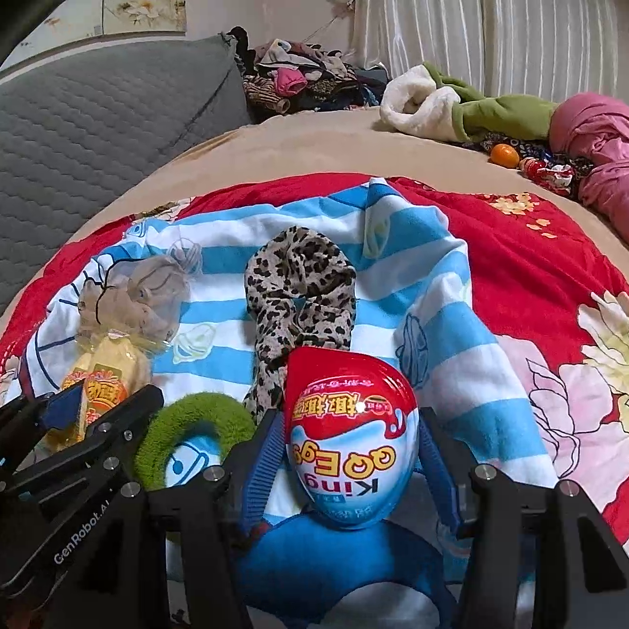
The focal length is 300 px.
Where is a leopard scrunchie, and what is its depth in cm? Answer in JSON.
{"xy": [302, 295], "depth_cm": 16.3}
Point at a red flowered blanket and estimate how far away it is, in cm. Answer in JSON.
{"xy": [524, 252], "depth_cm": 19.4}
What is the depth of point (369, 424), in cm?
9.5
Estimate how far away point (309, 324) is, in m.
0.143
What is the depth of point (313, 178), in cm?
26.8
